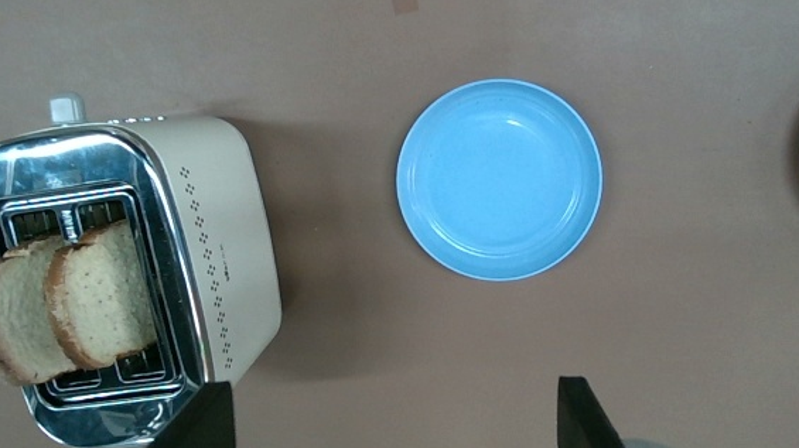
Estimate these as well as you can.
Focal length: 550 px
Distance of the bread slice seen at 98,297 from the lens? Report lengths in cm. about 38.5 centimeters
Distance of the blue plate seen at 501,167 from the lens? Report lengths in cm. about 54.4 centimeters
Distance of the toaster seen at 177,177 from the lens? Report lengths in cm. about 40.9 centimeters
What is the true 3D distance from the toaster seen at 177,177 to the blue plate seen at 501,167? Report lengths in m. about 0.292 meters
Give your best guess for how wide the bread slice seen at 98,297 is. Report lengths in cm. about 6.9 centimeters
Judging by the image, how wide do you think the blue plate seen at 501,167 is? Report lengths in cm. about 19.8 centimeters
